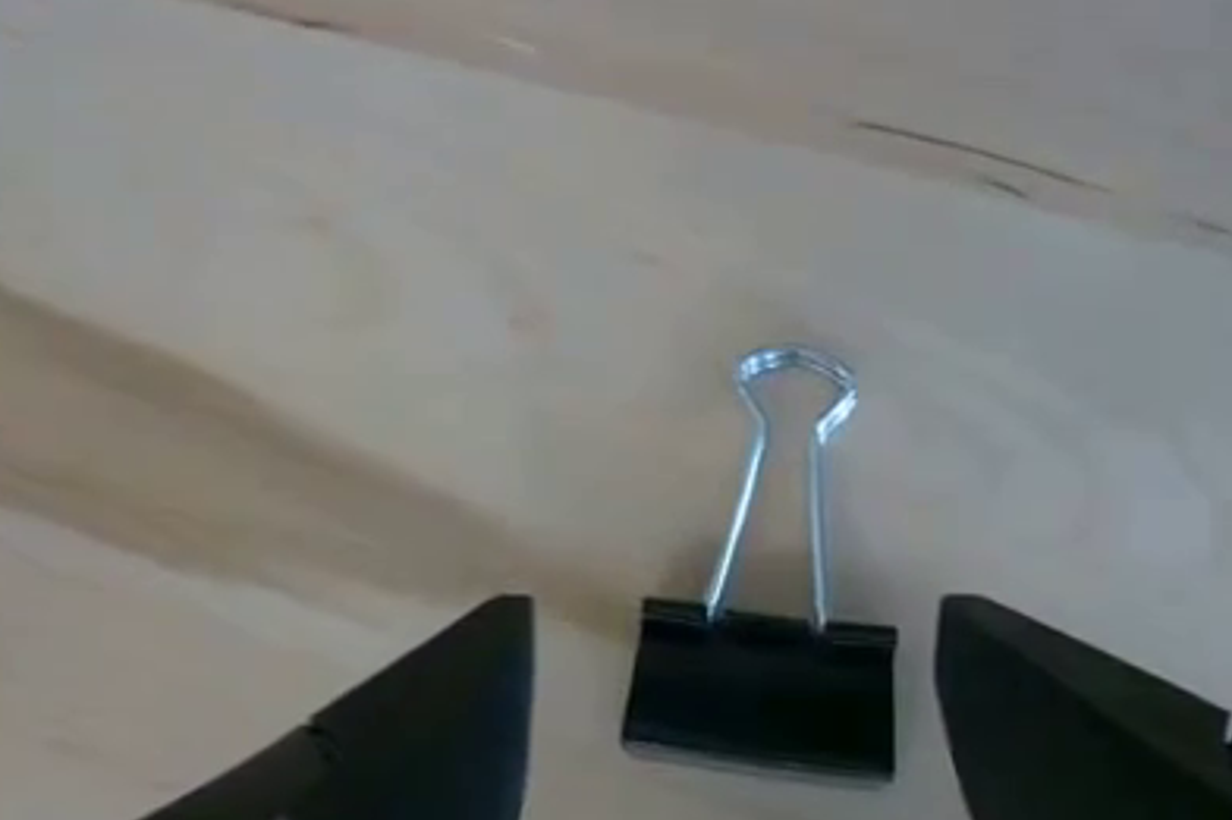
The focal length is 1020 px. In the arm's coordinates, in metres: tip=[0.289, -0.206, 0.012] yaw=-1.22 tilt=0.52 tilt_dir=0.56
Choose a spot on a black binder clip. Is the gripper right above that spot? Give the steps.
Black binder clip: at (759, 680)
Going straight down, the gripper lands at: (763, 646)
Offset right in the image ≈ 0.000 m
Offset up in the image ≈ -0.004 m
Image right, in the arm's axes = (cos(yaw), sin(yaw)) = (cos(-1.22), sin(-1.22)) = (0.344, -0.939)
Image up, in the arm's axes = (-sin(yaw), cos(yaw)) = (0.939, 0.344)
Move = offset right × image right + offset up × image up = 0.000 × (0.344, -0.939) + (-0.004) × (0.939, 0.344) = (-0.004, -0.001) m
Goal = tip + move = (0.289, -0.206) + (-0.004, -0.001) = (0.285, -0.207) m
Length of the move = √((-0.004)² + (-0.001)²) = 0.004 m
Lined up (within 0.02 m)? 0.004 < 0.02, so yes
